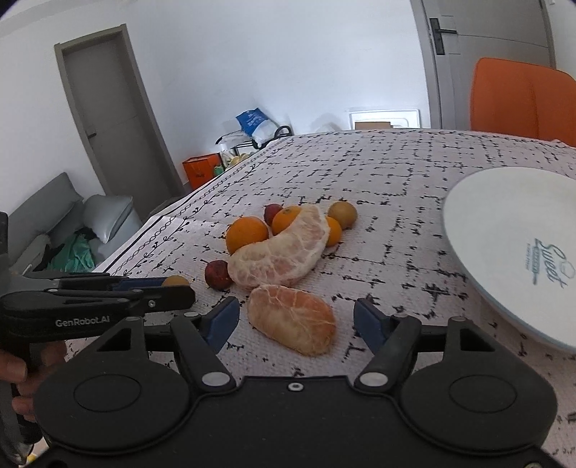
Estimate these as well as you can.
[INFO] Euclidean the peeled segment at x=292, y=319–the point at x=191, y=254: 15.9 cm.
[INFO] camera-to-peeled segment at x=292, y=319 distance: 15.6 cm.
[INFO] depth to the point at x=331, y=367: 13.9 cm.
[INFO] the point at x=294, y=280 observed depth: 19.5 cm.
[INFO] lens-to-point at x=134, y=118 distance: 210.9 cm.
[INFO] the point at x=108, y=307 or the point at x=178, y=115 farther away: The point at x=178, y=115.
[INFO] camera depth of the point at x=256, y=54: 162.0 cm.
[INFO] true distance the point at x=256, y=54 to the point at x=134, y=118: 139.2 cm.
